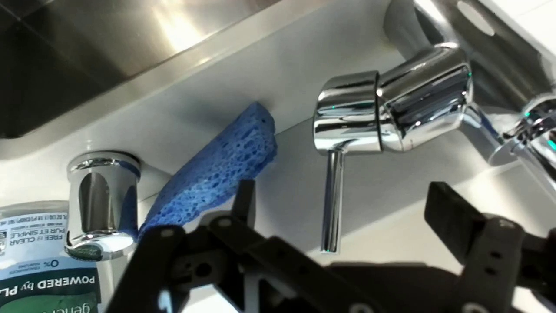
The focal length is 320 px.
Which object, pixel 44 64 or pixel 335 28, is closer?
pixel 335 28

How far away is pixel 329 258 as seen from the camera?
235mm

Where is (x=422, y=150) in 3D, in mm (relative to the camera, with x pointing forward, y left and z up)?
(229, -103, 5)

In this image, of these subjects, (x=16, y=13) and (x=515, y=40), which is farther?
(x=16, y=13)

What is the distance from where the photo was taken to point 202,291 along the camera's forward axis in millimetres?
234

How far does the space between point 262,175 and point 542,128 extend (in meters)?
0.178

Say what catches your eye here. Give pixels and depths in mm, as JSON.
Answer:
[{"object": "rough sponge", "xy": [221, 160], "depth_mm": 182}, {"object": "glossy metal faucet handle", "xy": [332, 195], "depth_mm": 176}]

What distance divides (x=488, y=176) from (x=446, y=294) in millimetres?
178

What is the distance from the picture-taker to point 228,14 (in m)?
0.340

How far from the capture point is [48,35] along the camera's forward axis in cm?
29.7

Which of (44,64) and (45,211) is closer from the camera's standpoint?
(45,211)

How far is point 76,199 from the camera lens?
0.203m

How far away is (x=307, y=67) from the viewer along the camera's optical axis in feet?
0.720

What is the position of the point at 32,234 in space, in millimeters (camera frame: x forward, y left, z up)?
(219, 170, -53)

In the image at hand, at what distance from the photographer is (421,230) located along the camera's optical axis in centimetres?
23.3

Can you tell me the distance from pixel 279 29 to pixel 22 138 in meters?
0.178

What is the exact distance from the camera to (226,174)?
0.588 ft

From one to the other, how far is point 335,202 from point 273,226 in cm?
7.9
